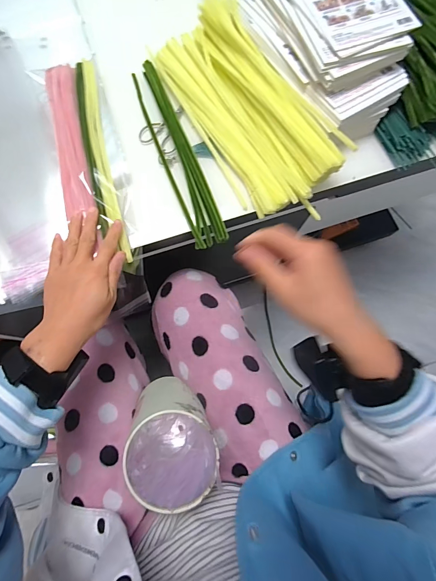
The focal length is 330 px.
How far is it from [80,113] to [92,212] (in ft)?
0.487

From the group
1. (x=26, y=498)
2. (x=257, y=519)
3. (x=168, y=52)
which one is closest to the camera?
(x=257, y=519)

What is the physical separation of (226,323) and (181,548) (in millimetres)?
257

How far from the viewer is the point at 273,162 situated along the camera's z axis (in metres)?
0.415

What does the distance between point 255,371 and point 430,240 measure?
808 mm

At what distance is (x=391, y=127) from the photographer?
456mm

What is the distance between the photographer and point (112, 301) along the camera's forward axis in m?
0.363

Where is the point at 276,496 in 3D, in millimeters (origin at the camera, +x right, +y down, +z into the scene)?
(62, 227, 401)

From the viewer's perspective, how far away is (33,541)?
52.9 cm

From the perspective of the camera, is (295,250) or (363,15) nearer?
(295,250)

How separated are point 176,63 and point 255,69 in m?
0.124

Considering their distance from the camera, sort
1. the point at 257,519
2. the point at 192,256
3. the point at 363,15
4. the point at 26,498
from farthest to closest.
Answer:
1. the point at 26,498
2. the point at 192,256
3. the point at 363,15
4. the point at 257,519

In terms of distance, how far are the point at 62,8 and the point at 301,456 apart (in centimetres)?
77.1

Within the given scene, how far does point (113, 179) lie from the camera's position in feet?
1.360

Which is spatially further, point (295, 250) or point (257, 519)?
point (257, 519)

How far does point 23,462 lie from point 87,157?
34.6cm

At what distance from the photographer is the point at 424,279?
101.4cm

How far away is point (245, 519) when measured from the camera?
345 mm

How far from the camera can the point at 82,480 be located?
43.7 cm

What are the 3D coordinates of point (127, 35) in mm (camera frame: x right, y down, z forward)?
(-148, -417, 491)

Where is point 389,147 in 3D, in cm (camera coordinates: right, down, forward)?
(23.3, -20.0, 46.2)

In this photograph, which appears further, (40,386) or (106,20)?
(106,20)

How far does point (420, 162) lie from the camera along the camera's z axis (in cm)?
45.5
